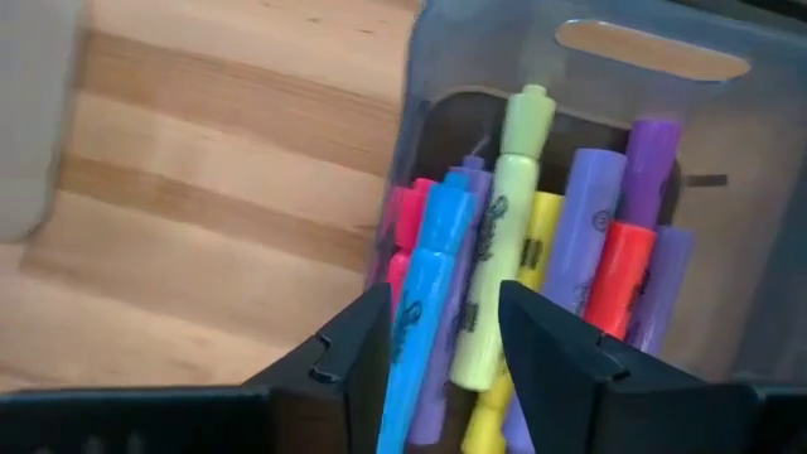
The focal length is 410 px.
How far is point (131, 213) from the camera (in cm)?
18.0
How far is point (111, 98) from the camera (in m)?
0.175
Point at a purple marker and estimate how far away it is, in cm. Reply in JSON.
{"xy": [430, 414], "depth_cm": 16.7}
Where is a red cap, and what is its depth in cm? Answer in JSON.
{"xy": [412, 196], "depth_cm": 16.4}
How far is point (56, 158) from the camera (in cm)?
17.4
